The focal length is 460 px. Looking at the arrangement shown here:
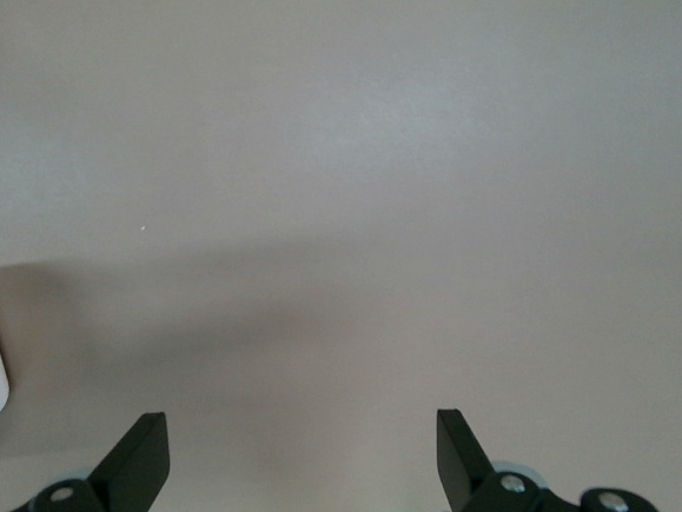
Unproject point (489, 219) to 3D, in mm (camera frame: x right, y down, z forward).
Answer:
(189, -47, 584)

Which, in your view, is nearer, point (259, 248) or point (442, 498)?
point (259, 248)

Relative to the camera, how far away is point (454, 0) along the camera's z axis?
53.6 centimetres

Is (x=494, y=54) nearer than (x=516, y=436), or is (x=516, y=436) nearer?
(x=494, y=54)

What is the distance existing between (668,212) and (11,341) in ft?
2.89

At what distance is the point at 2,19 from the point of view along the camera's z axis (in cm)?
52.9

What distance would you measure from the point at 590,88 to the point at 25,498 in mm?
942

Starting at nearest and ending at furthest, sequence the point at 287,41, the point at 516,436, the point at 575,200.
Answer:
the point at 287,41 → the point at 575,200 → the point at 516,436

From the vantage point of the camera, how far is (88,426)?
624 millimetres

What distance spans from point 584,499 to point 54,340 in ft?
2.19

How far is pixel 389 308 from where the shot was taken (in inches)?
23.72

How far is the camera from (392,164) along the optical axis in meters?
0.57

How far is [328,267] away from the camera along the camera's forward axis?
1.939 feet

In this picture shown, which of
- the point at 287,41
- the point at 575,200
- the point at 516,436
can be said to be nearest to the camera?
the point at 287,41

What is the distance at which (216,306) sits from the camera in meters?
0.60

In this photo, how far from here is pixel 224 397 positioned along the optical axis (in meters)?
0.62

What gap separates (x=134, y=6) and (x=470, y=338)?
0.59 meters

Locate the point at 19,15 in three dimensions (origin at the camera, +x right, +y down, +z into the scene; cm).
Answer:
(-38.3, -28.6, 52.9)

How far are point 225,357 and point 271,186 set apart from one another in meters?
0.24

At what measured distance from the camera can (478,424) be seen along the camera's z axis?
24.99 inches

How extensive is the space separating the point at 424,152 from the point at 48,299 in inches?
20.67

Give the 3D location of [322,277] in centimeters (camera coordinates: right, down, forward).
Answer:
(-2.5, 2.7, 59.3)
